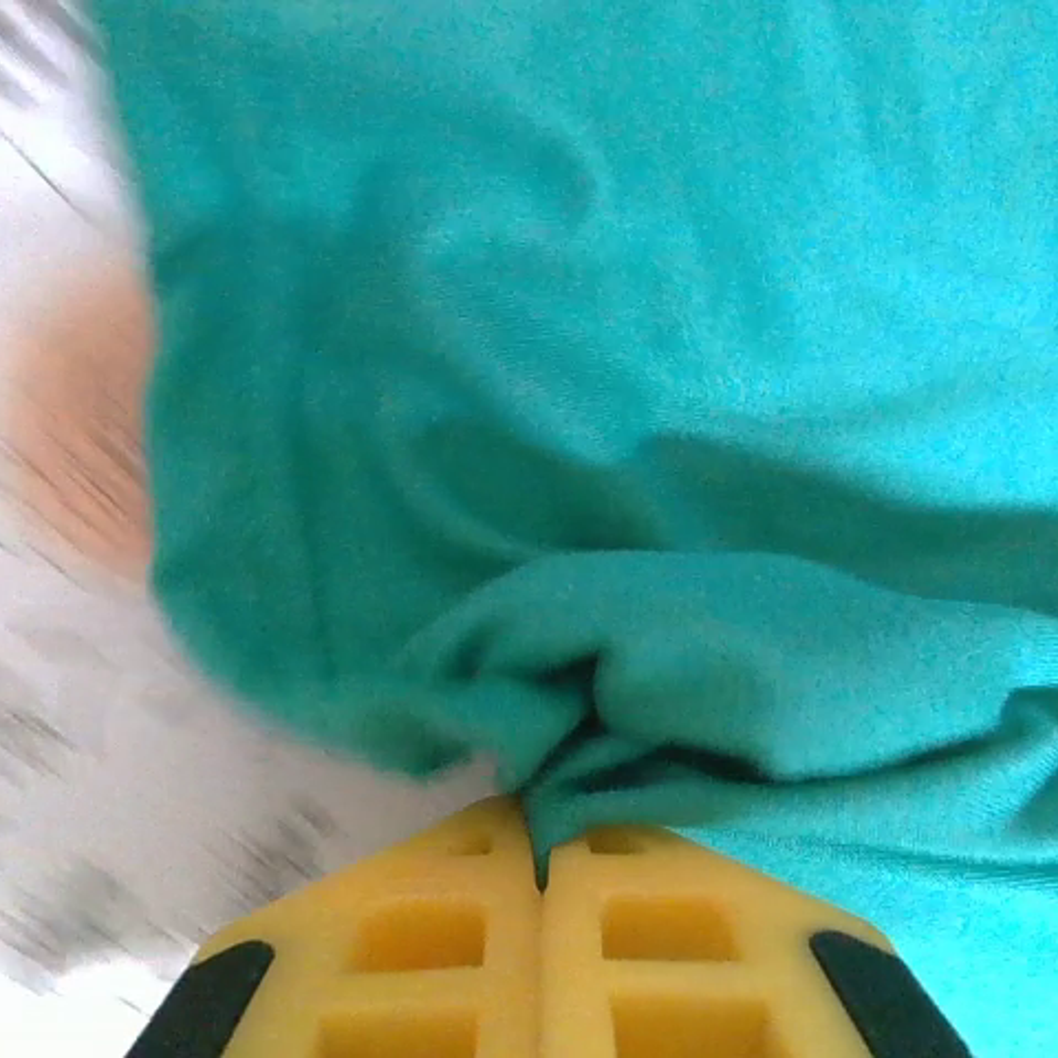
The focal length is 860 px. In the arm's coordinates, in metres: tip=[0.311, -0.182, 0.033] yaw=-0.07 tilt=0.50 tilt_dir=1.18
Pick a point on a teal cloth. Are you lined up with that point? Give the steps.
Teal cloth: pixel (684, 402)
Going straight down, the gripper lands at: (514, 795)
Offset right in the picture ≈ 0.023 m
Offset up in the picture ≈ 0.052 m
Picture right, in the arm's axes = (cos(yaw), sin(yaw)) = (cos(-0.07), sin(-0.07)) = (0.998, -0.070)
Picture up, in the arm's axes = (-sin(yaw), cos(yaw)) = (0.070, 0.998)
Move = offset right · picture right + offset up · picture up = 0.023 · (0.998, -0.070) + 0.052 · (0.070, 0.998) = (0.027, 0.050) m
Goal = tip + move = (0.311, -0.182) + (0.027, 0.050) = (0.338, -0.132) m
Distance to move = √(0.027² + 0.050²) = 0.057 m
Lined up (within 0.02 m)? 0.057 ≥ 0.02, so no
